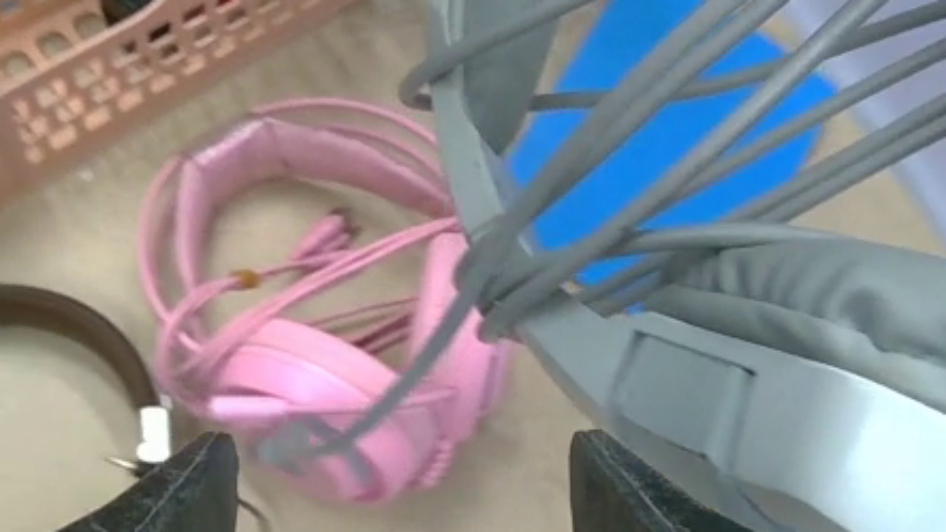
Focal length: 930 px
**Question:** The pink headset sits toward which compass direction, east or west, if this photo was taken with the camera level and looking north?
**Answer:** west

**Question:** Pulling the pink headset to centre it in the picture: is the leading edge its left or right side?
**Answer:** right

